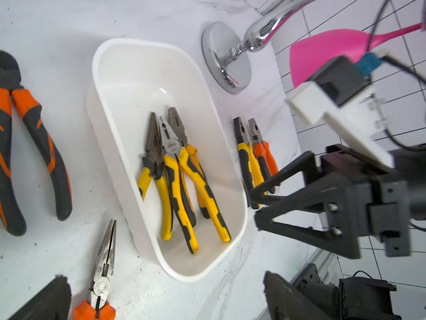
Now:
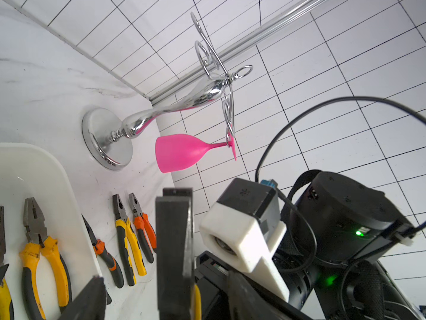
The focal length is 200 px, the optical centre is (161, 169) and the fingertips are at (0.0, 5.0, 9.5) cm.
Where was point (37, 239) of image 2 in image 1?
[181, 145]
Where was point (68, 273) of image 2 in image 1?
[206, 180]
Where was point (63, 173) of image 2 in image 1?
[203, 79]
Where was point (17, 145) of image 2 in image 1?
[167, 46]
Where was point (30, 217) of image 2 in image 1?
[174, 125]
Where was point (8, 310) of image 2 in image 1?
[169, 196]
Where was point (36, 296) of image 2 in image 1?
[186, 191]
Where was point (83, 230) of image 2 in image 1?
[224, 139]
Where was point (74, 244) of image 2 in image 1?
[212, 153]
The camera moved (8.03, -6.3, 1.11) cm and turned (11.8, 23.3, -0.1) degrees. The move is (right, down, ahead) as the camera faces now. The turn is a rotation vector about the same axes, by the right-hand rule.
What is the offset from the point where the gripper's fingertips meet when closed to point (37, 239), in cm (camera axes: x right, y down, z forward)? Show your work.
In image 1: (181, 145)
Lens distortion: small
Corrected for the turn = (181, 145) rotated by (-11.8, -23.3, 0.1) degrees = (97, 187)
Shift in x = 97 - 37 = 60 px
Pixels from centre = 97 - 161 = -64 px
Depth = (focal length * move right - pixels from centre * move ahead) / shift = (200 * 8.03 - (-64) * 1.11) / 60 = (1606 - (-71.04)) / 60 = 1677.04 / 60 = 28.0 cm
Right of the camera ≈ -17.6 cm
Down from the camera ≈ 9.2 cm
From the fingertips = (right, down, depth) - fingertips = (-17.6, 9.2, 28.0) - (0.0, 5.0, 9.5) = (-17.6, 4.2, 18.5) cm
Between the fingers? no
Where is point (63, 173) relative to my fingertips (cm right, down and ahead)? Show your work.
In image 1: (203, 79)
Lens distortion: small
Corrected for the turn = (203, 79) rotated by (-11.8, -23.3, 0.1) degrees = (120, 125)
Shift in x = 120 - 63 = 57 px
Pixels from centre = 120 - 161 = -41 px
Depth = (focal length * move right - pixels from centre * move ahead) / shift = (200 * 8.03 - (-41) * 1.11) / 57 = (1606 - (-45.51)) / 57 = 1651.51 / 57 = 29.0 cm
Right of the camera ≈ -14.4 cm
Down from the camera ≈ 0.5 cm
From the fingertips = (right, down, depth) - fingertips = (-14.4, 0.5, 29.0) - (0.0, 5.0, 9.5) = (-14.4, -4.5, 19.5) cm
Between the fingers? no
